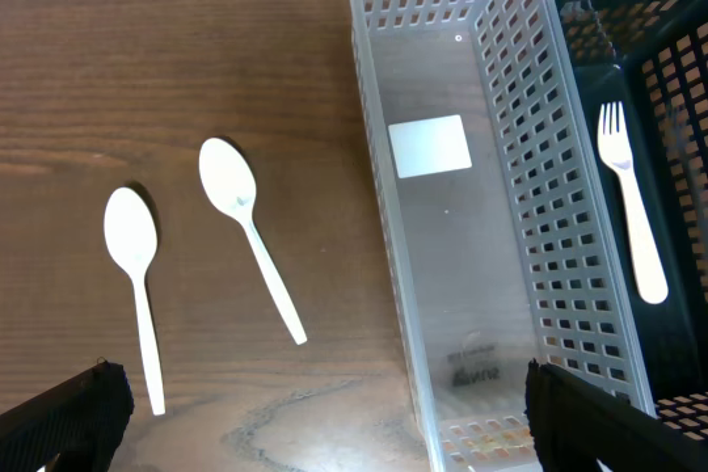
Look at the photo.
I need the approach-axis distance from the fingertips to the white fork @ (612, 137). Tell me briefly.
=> That'd be 26.9 cm.
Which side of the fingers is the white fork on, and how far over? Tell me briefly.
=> For the white fork: 23.2 cm to the right.
